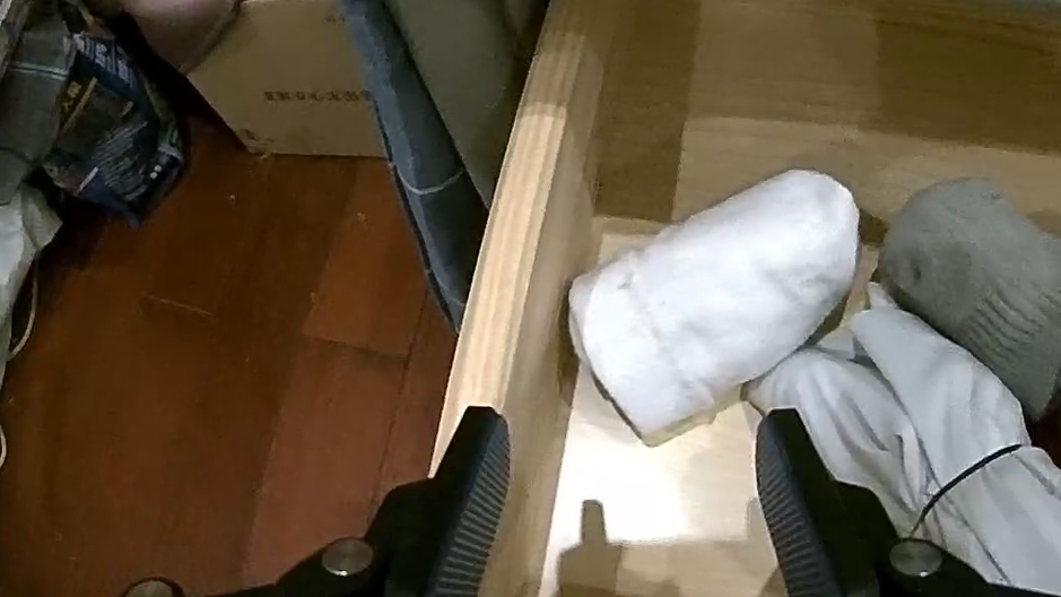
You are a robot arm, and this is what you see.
In comparison to the cardboard box at 292,92, how is the white roll placed relative to the camera: closer or farther? closer
In terms of the image's left and right, which way does the cardboard box at 292,92 go to reach the open wooden drawer at 529,182? right
In the picture, is the white roll further left or further right than the cardboard box at 292,92? right
